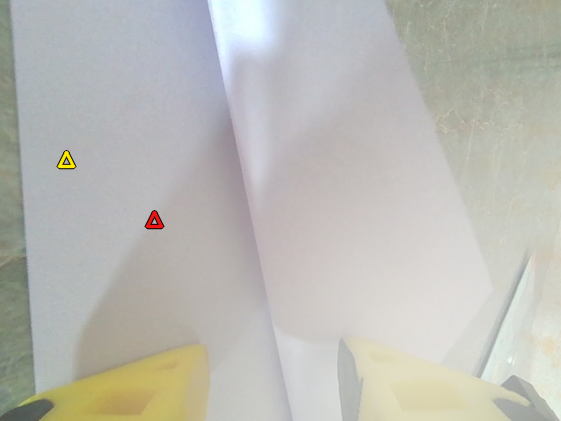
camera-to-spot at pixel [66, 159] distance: 64 millimetres
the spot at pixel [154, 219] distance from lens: 79 millimetres
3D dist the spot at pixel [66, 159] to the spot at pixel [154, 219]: 21 millimetres
